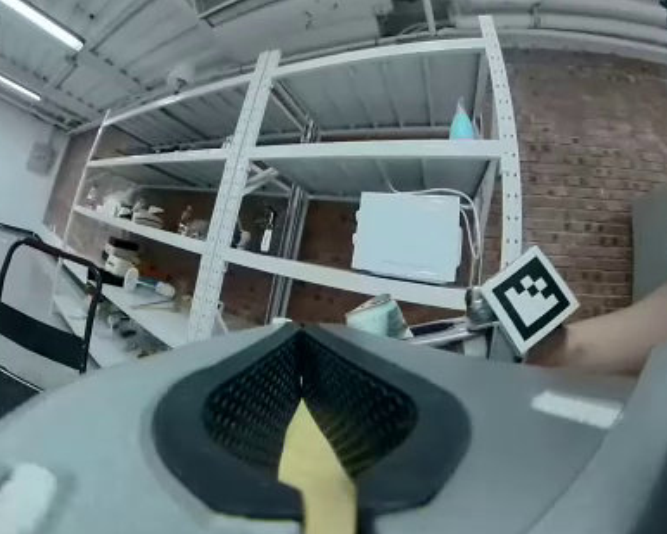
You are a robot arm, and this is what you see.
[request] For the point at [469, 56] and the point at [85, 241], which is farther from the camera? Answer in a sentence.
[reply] The point at [85, 241] is farther.
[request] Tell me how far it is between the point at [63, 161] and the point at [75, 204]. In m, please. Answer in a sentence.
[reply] My estimate is 4.35 meters.
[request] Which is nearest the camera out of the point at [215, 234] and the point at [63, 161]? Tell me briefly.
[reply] The point at [215, 234], by the look of it.
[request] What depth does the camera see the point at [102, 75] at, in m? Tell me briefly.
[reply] 1.89 meters from the camera.
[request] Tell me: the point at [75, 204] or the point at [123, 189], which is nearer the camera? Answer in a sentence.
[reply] The point at [75, 204] is closer to the camera.
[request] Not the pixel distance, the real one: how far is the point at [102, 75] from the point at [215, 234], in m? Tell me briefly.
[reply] Approximately 3.36 meters.
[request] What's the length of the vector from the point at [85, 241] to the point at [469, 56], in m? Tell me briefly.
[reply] ~4.30 meters
